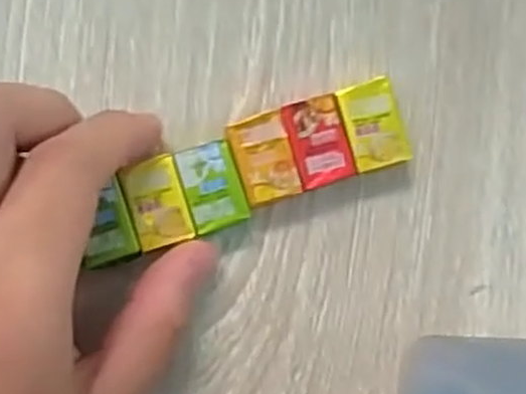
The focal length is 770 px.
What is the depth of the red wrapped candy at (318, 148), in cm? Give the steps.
Opposite edges: (306, 100), (332, 185)
Physical span ≈ 2.7 cm
Apparent span = √((332 − 306)² + (185 − 100)²) = 89 px
Distance = focal length × physical span / apparent span = 770 × 2.7 / 89 = 23.4 cm
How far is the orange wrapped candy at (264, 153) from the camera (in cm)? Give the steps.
Opposite edges: (251, 116), (278, 201)
Physical span ≈ 2.7 cm
Apparent span = √((278 − 251)² + (201 − 116)²) = 89 px
Distance = focal length × physical span / apparent span = 770 × 2.7 / 89 = 23.4 cm
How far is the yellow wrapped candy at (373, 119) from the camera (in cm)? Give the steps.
Opposite edges: (361, 82), (386, 169)
Physical span ≈ 2.7 cm
Apparent span = √((386 − 361)² + (169 − 82)²) = 91 px
Distance = focal length × physical span / apparent span = 770 × 2.7 / 91 = 22.8 cm
